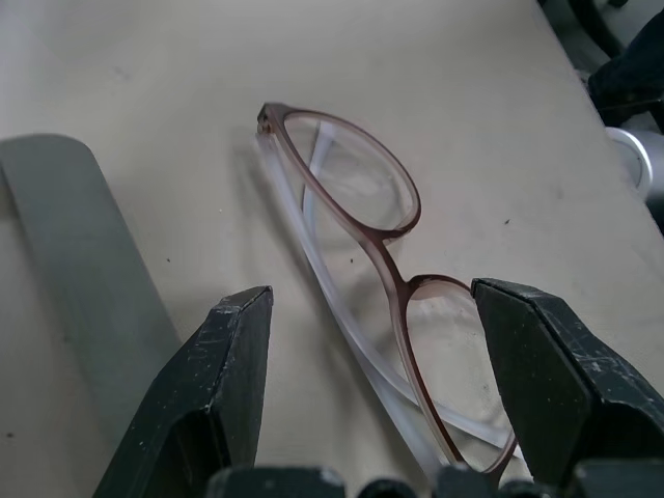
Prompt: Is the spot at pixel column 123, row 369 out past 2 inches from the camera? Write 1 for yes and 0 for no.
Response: 1

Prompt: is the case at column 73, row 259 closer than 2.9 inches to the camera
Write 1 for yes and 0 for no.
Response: 0

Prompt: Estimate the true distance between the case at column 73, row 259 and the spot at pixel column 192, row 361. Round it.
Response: 2 inches.

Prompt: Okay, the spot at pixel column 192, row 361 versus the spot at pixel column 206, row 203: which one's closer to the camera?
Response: The spot at pixel column 192, row 361.

